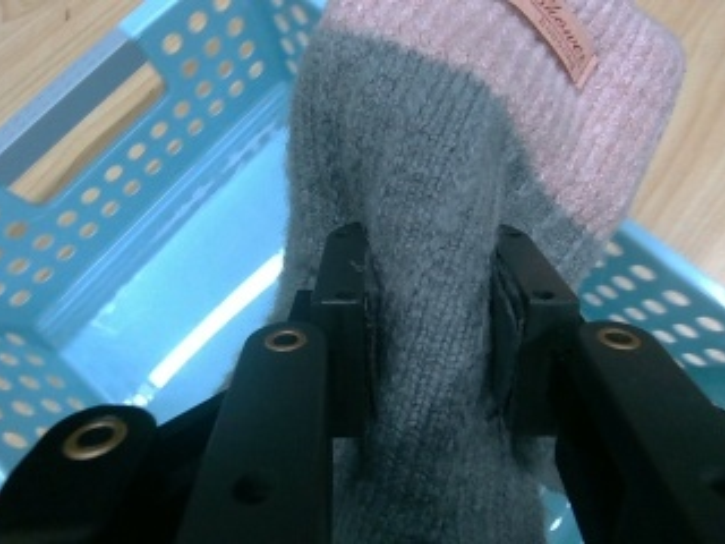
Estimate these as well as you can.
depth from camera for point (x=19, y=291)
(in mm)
242 mm.

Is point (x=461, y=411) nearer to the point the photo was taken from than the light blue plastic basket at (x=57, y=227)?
Yep.

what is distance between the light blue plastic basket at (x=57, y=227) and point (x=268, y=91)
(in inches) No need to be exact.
5 in.

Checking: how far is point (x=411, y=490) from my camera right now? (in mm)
88 mm.

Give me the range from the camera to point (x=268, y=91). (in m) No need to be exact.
0.29 m.

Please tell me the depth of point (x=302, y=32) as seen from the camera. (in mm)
237 mm.

